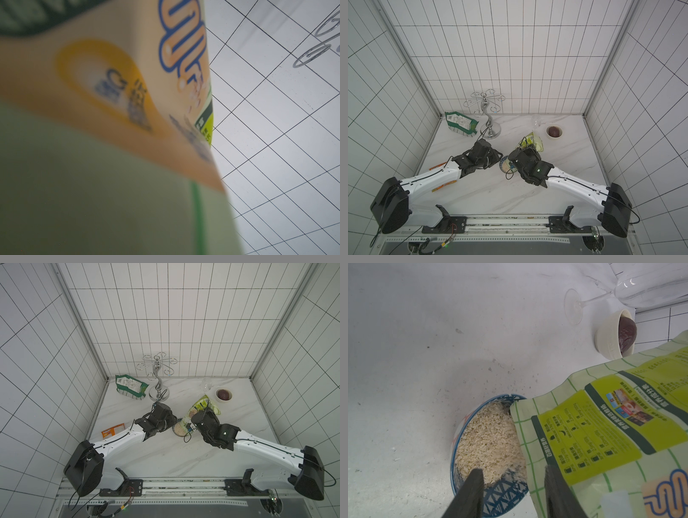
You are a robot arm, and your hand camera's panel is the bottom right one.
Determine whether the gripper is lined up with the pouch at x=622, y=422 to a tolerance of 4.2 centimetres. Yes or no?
no
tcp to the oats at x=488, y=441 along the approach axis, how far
about 8.3 centimetres
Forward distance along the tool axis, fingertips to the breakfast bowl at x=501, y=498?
about 4.6 centimetres
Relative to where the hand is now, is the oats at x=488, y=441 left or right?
left
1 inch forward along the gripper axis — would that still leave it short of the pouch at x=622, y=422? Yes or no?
yes
